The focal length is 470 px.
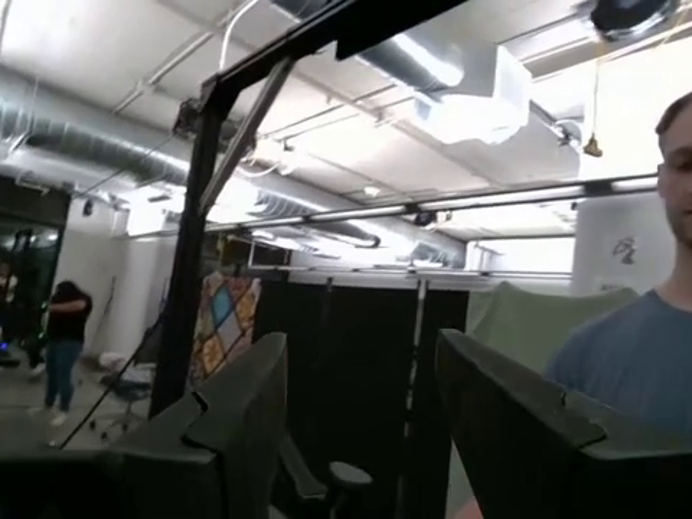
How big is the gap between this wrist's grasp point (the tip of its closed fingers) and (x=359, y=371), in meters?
2.964

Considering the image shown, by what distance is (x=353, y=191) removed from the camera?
532.1 cm

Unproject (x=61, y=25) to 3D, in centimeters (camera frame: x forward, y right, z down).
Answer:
(297.7, -189.7, -156.1)

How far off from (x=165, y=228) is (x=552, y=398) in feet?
19.032

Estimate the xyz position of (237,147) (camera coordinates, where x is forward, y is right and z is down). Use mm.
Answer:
(734, -174, -177)

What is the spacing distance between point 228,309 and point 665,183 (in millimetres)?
3976

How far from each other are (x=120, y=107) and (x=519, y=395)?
477.5cm

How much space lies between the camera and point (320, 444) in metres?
3.047

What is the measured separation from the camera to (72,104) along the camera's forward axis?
13.055 ft

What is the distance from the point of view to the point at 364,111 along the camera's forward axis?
3549 mm

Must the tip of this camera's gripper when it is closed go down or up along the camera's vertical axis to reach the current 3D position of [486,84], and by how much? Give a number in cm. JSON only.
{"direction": "up", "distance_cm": 86.4}

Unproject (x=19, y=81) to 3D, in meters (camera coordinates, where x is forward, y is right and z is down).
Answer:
(3.736, -2.749, -1.500)

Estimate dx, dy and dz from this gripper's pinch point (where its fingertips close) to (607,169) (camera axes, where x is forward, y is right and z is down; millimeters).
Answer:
(1989, 1129, -411)

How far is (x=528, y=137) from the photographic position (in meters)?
3.572

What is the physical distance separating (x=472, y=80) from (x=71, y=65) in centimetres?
303.8

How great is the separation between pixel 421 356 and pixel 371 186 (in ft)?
9.103

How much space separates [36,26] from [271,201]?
256.8 centimetres

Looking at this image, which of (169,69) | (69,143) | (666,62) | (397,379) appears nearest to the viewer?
(666,62)

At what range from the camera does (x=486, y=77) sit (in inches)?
90.98

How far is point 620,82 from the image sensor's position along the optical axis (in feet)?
6.703

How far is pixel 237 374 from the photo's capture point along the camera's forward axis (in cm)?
7.9

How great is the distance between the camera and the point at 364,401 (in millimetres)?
2889

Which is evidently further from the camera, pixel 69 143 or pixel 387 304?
pixel 69 143

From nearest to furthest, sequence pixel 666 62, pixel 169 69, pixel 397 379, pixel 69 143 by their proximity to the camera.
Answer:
pixel 666 62
pixel 397 379
pixel 169 69
pixel 69 143

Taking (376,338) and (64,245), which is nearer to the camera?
(376,338)

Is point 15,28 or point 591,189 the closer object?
point 591,189

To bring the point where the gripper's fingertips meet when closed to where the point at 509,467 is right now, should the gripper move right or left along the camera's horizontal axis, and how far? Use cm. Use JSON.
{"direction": "right", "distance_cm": 2.3}
